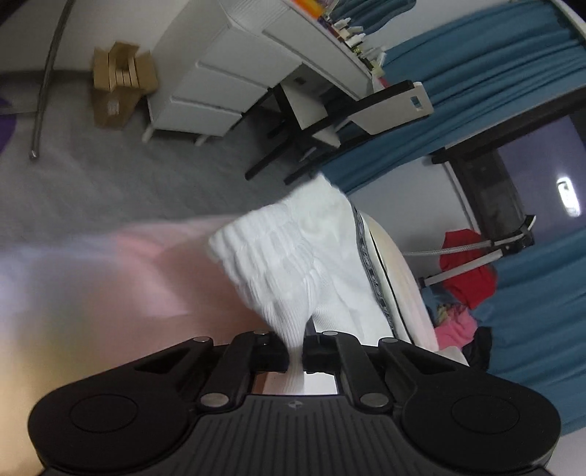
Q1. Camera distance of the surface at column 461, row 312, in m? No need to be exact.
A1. 1.32

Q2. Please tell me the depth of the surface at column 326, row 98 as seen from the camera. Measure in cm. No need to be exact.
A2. 171

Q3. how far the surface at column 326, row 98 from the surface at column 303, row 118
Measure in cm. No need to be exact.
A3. 68

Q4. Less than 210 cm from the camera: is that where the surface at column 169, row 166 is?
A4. yes

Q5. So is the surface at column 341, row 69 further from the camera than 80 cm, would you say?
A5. yes

